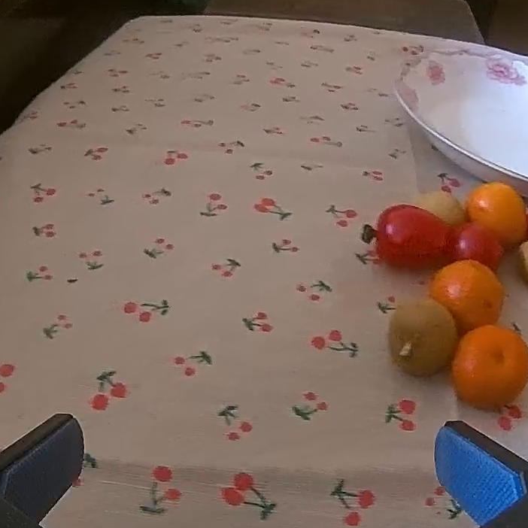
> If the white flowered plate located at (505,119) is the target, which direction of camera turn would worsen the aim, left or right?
Left.
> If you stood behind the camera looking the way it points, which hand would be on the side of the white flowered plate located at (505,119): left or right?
Right.
